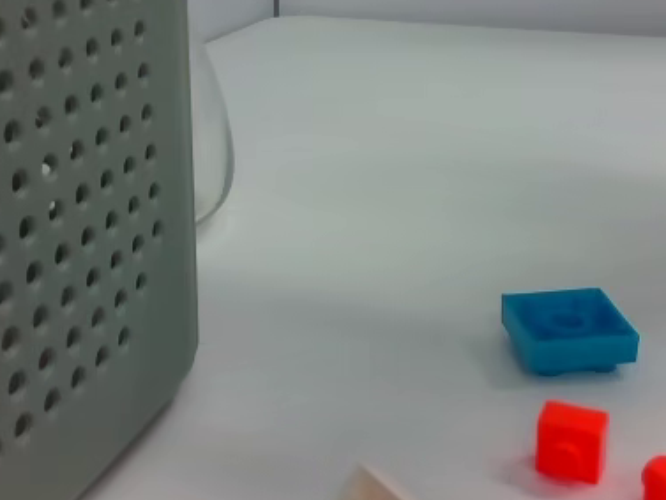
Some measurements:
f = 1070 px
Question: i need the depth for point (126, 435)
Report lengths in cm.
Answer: 27.3

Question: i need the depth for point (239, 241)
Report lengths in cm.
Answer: 41.9

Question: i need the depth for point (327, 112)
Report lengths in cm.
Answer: 58.0

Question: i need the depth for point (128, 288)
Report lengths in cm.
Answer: 26.0

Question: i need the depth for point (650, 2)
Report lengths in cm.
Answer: 73.2

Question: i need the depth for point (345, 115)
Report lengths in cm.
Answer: 57.2

